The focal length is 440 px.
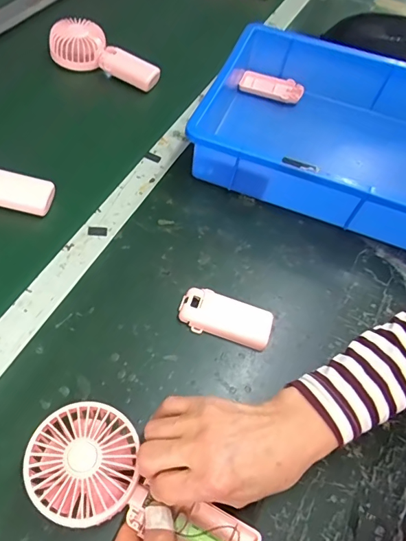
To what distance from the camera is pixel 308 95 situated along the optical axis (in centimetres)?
71.0

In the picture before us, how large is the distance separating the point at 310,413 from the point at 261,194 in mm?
315

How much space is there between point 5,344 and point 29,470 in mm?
135

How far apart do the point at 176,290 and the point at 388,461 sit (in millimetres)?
255

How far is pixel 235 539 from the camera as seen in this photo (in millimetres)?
319

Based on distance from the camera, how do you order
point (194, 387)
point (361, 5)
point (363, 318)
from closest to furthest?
point (194, 387)
point (363, 318)
point (361, 5)

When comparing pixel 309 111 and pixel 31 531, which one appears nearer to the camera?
pixel 31 531

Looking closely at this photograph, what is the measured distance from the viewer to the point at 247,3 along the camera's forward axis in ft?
3.352

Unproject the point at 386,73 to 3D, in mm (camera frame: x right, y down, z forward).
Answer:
(265, -288, 672)

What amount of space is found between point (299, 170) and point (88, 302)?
10.73 inches

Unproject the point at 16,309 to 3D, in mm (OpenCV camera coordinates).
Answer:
(-191, 40, 429)

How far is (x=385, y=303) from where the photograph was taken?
1.672ft

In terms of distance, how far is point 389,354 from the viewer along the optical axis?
13.33 inches

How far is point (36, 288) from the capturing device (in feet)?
1.469

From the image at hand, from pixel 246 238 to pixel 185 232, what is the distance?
7.5 cm

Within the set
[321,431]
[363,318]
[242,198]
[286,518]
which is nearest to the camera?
[321,431]

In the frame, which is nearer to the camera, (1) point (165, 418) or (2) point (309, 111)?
(1) point (165, 418)

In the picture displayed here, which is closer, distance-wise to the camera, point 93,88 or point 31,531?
point 31,531

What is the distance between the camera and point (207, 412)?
31.2 centimetres

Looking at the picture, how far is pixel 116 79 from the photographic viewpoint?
27.61 inches

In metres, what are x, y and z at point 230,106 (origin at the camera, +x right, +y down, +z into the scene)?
(0.039, -0.245, 0.665)

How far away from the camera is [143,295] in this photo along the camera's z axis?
1.523 ft

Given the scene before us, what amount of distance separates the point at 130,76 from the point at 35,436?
1.853 feet
